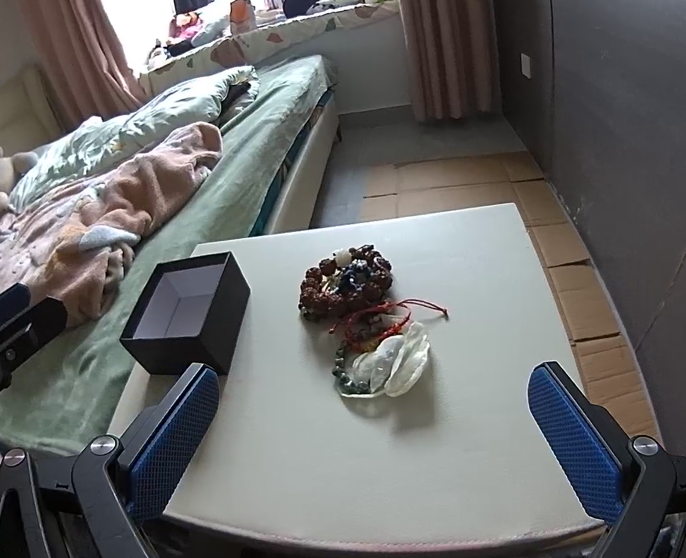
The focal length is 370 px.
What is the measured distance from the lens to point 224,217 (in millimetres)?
608

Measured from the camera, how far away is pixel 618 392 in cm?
57.7

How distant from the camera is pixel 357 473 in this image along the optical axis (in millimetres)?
238

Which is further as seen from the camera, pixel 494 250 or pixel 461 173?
pixel 461 173

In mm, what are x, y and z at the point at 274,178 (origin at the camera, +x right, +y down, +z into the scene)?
(-174, -250, 903)

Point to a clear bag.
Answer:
(402, 363)

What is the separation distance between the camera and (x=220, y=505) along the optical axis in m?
0.235

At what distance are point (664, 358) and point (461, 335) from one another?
55.8 centimetres

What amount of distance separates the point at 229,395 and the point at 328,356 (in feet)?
0.323

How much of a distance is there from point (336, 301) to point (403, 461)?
0.490ft

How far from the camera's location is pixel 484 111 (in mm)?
1541

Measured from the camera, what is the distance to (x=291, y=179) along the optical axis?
974 millimetres

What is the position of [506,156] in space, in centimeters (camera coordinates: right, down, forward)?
(63.8, -47.8, 130.4)

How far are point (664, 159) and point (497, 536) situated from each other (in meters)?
0.657

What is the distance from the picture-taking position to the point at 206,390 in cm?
10.2

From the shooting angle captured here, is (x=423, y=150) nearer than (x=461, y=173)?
No

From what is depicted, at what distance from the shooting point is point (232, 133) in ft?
2.877

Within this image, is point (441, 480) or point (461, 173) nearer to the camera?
point (441, 480)
